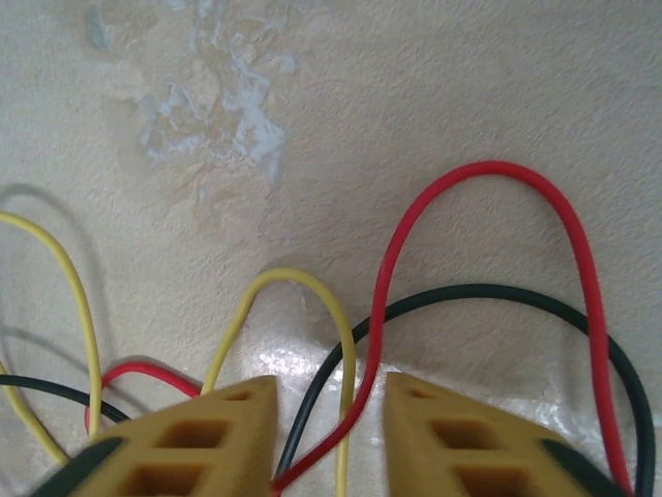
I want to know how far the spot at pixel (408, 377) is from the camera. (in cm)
It's about 8.8 centimetres away.
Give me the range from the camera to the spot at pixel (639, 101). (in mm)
79 millimetres from the camera.
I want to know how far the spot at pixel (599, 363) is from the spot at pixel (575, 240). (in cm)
About 2.7 centimetres apart.
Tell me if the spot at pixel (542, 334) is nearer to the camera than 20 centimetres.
yes
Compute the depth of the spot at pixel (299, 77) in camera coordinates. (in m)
0.096 metres.
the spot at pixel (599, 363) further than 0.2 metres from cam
no
